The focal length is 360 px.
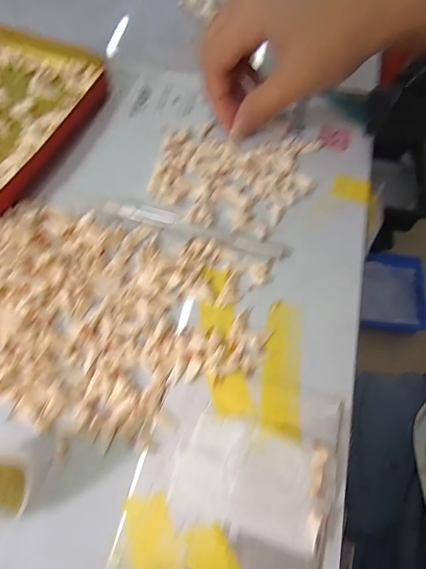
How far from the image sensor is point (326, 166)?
26.7 centimetres

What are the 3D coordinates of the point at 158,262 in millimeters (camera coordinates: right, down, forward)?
(-32, -11, 220)

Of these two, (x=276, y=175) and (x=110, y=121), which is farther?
(x=110, y=121)

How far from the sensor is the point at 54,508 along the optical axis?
0.155 m

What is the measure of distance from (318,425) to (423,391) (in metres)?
0.251

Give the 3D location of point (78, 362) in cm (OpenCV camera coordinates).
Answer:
(-7.3, 4.3, 19.1)

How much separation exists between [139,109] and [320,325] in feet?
0.715

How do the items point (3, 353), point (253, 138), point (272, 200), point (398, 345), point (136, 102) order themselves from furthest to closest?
point (398, 345)
point (136, 102)
point (253, 138)
point (272, 200)
point (3, 353)

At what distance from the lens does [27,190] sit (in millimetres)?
246

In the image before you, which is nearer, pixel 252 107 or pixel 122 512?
pixel 122 512

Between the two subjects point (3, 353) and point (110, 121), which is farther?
point (110, 121)

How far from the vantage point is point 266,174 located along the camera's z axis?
0.854 feet

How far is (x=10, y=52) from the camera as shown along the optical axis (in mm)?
327

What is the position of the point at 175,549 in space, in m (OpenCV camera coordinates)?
(-0.016, 0.117, 0.141)

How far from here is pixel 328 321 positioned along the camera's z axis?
0.207m

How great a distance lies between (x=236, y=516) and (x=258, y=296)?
118 mm

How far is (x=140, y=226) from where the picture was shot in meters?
0.236

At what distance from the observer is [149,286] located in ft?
0.698

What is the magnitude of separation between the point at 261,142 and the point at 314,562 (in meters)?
0.257

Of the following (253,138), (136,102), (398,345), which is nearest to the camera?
(253,138)

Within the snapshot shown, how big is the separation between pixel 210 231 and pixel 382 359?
158.5 centimetres

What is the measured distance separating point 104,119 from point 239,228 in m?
0.143

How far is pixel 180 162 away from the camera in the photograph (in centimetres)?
26.5
